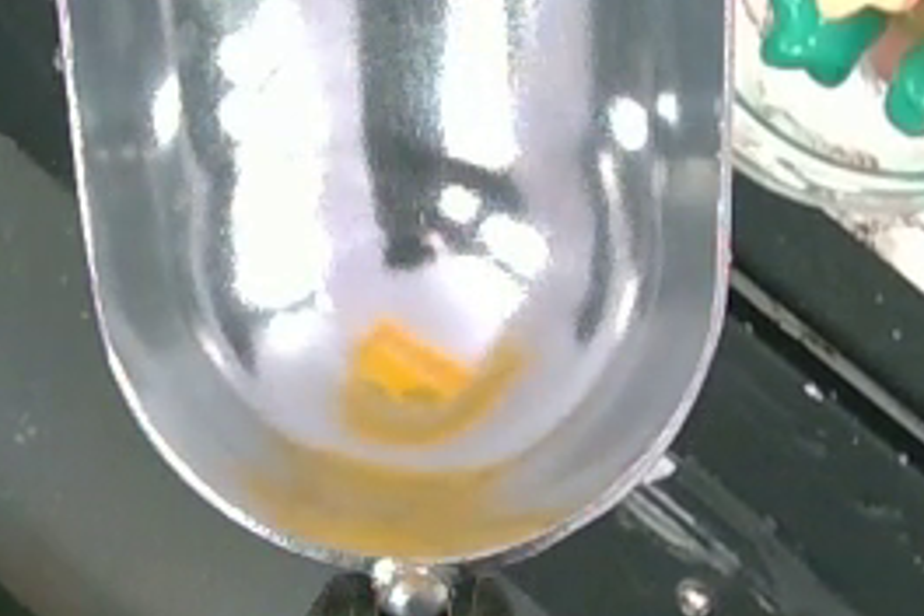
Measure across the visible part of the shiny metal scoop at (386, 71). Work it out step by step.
Actual size: about 5.7 cm
Endpoints: (68, 71), (726, 71)
Size in pixels = 726 - 68 = 658 px
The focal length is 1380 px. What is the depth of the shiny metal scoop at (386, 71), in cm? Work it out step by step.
Depth = focal length * actual size / size in pixels = 1380 * 5.7 / 658 = 12.0 cm
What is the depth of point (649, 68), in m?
0.118
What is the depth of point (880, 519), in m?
0.334
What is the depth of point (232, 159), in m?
0.123
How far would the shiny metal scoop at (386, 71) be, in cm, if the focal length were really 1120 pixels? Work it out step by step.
Depth = focal length * actual size / size in pixels = 1120 * 5.7 / 658 = 9.7 cm
